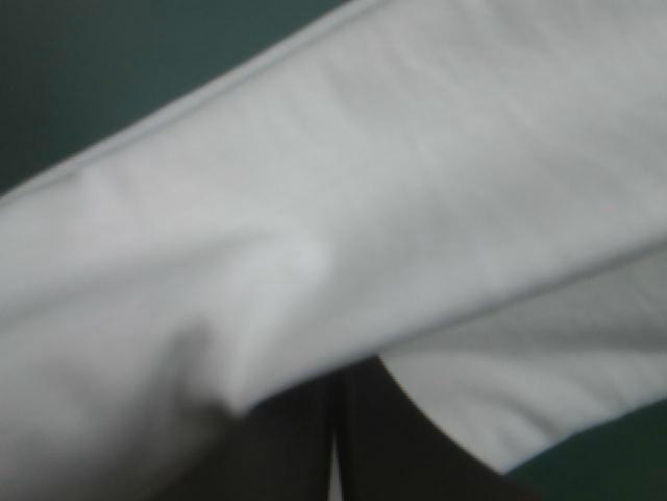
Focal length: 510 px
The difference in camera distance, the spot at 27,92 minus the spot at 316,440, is 49 mm.
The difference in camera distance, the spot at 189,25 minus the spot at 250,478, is 70 mm.
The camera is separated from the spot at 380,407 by 81 mm.
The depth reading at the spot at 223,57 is 135 mm.
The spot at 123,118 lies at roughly 128 mm from the camera.
